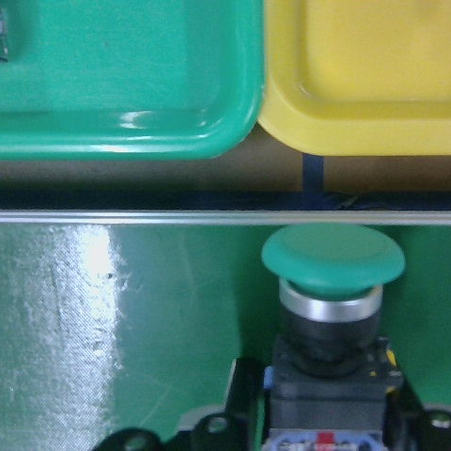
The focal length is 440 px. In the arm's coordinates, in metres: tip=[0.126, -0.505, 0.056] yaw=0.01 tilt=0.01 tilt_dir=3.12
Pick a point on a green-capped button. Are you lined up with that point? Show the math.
Green-capped button: at (334, 259)
Spot straight below the gripper: (313, 382)
Gap right in the image ≈ 0.005 m
Gap up in the image ≈ 0.053 m
Image right, in the arm's axes = (cos(yaw), sin(yaw)) = (cos(0.01), sin(0.01)) = (1.000, 0.010)
Image up, in the arm's axes = (-sin(yaw), cos(yaw)) = (-0.010, 1.000)
Move = gap right × image right + gap up × image up = 0.005 × (1.000, 0.010) + 0.053 × (-0.010, 1.000) = (0.004, 0.053) m
New position = tip + move = (0.126, -0.505) + (0.004, 0.053) = (0.130, -0.452) m
Distance to move = √(0.004² + 0.053²) = 0.053 m
Lined up (within 0.02 m)? 0.053 ≥ 0.02, so no
